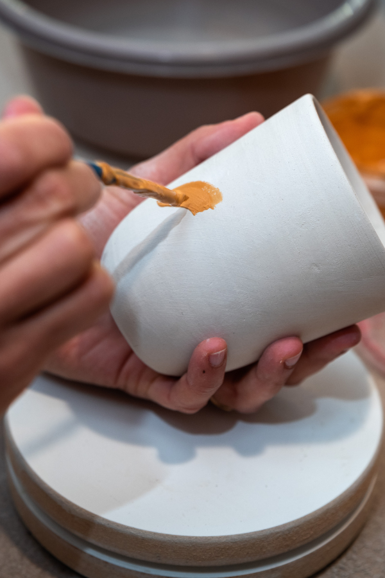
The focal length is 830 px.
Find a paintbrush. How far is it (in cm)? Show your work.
Position in the image: (136, 183)
Edge pixels: (87, 163), (183, 201)
Size in pixels = sqrt((183 - 87)^2 + (201 - 163)^2) = 103 px
Actual size ≈ 3.6 cm
Distance from the camera = focal length * actual size / size in pixels = 830 * 3.6 / 103 = 29.0 cm
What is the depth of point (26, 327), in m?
0.254
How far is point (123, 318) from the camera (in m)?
0.342
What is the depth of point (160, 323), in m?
0.330
